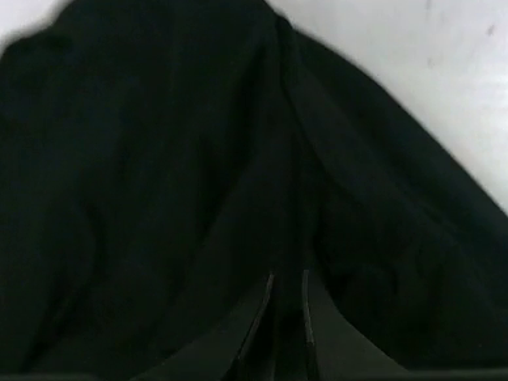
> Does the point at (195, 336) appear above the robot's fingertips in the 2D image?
no
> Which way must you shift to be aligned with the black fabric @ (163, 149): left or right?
left
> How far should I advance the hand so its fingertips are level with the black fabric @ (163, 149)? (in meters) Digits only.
0.107
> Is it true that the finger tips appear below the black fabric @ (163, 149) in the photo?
yes
